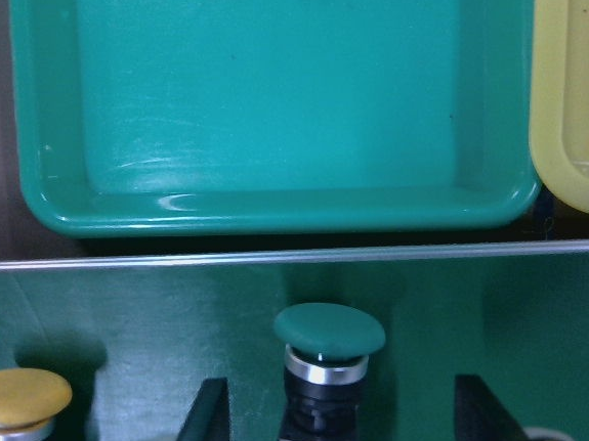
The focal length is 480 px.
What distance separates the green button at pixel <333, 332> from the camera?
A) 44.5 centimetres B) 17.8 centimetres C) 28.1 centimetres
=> B
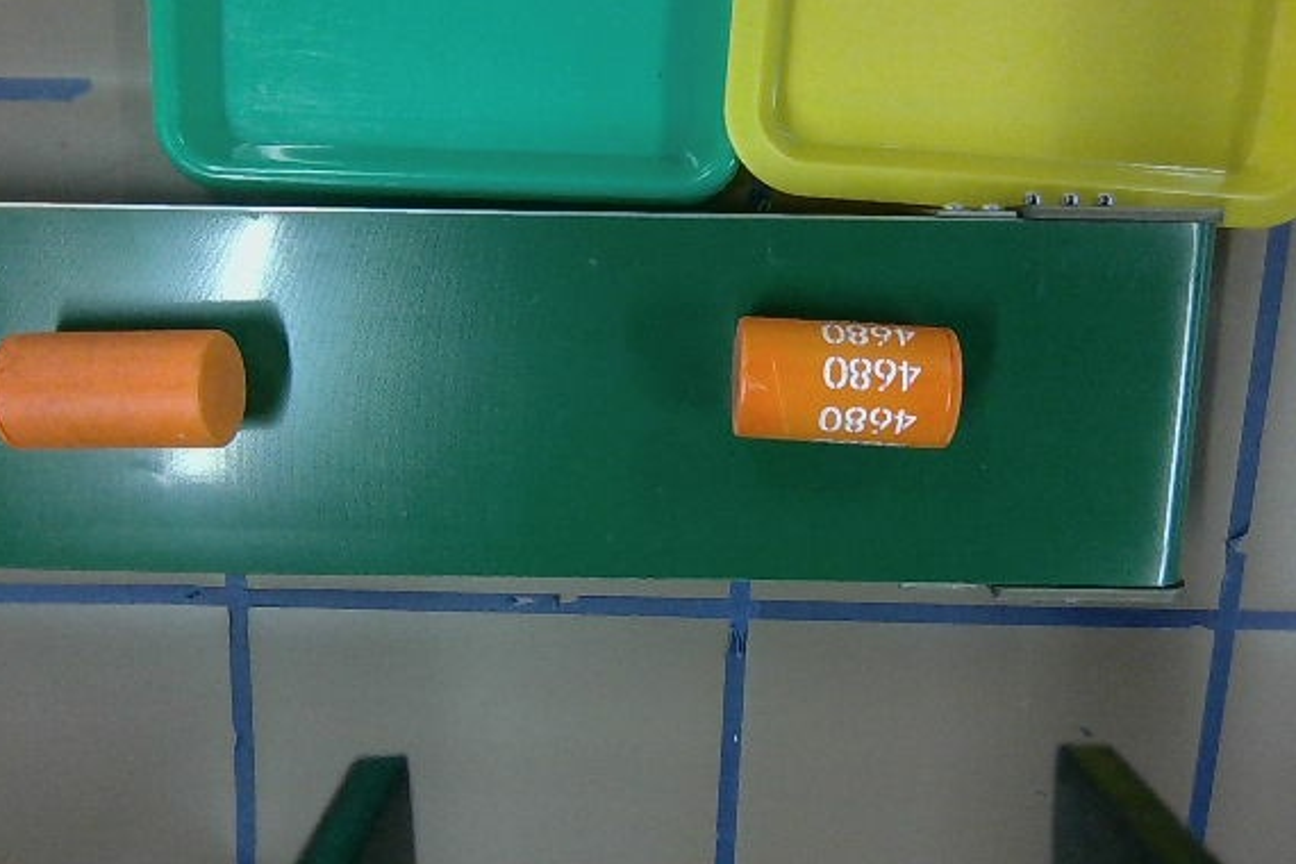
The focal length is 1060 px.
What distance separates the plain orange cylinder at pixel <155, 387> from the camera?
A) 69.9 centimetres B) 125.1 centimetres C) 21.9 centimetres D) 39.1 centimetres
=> D
